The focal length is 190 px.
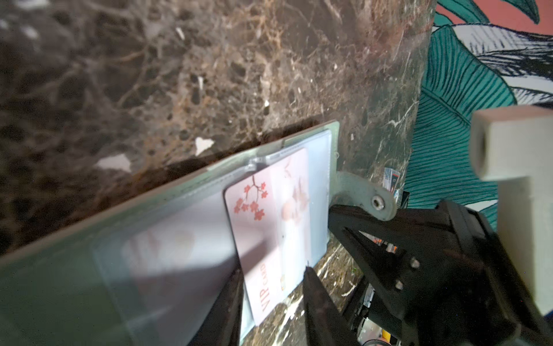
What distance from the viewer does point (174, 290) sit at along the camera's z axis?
0.072 m

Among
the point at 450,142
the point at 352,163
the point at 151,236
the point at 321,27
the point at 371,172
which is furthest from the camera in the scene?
the point at 450,142

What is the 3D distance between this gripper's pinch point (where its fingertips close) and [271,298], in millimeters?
36

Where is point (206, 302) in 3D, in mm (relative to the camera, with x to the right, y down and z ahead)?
(-27, 54, 83)

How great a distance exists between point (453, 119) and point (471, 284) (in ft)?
1.491

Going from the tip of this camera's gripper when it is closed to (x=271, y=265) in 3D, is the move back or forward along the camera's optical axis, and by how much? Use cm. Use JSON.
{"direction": "forward", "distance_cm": 1.9}

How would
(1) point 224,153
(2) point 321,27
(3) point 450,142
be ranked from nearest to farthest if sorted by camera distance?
(1) point 224,153 → (2) point 321,27 → (3) point 450,142

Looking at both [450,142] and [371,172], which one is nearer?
[371,172]

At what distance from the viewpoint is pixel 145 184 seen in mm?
66

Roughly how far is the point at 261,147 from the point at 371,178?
209mm

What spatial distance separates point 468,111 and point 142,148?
575 mm

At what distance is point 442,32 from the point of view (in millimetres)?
398

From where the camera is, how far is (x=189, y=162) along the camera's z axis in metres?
0.075

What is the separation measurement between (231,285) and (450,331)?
0.126 meters

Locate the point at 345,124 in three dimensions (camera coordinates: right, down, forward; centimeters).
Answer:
(6.4, -3.4, 16.7)

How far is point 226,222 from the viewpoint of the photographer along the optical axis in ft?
0.276

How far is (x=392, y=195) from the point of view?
12.3 cm

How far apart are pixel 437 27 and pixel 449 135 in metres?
0.215

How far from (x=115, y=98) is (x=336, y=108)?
5.43 inches

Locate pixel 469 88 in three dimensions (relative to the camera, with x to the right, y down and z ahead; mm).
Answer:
(405, -149, 392)

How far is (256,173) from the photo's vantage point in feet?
0.303

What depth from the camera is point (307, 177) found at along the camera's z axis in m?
0.124

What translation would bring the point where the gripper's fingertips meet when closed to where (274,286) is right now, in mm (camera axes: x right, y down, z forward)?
(3, 18, 26)

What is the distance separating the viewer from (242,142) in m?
0.092

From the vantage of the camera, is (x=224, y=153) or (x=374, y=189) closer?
(x=224, y=153)

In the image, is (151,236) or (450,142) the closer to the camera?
(151,236)

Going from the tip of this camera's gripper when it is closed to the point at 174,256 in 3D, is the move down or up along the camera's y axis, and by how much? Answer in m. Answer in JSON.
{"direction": "up", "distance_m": 0.021}
